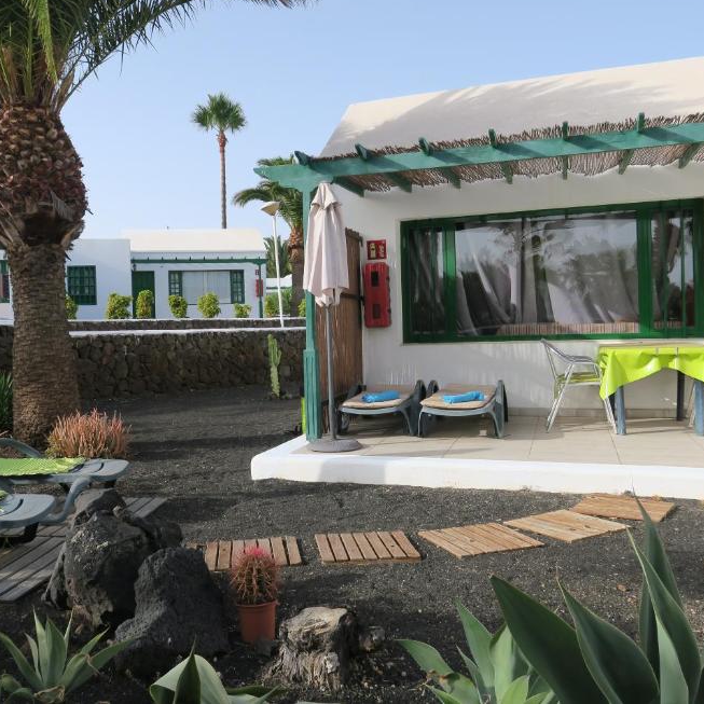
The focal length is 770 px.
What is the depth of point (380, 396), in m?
7.35
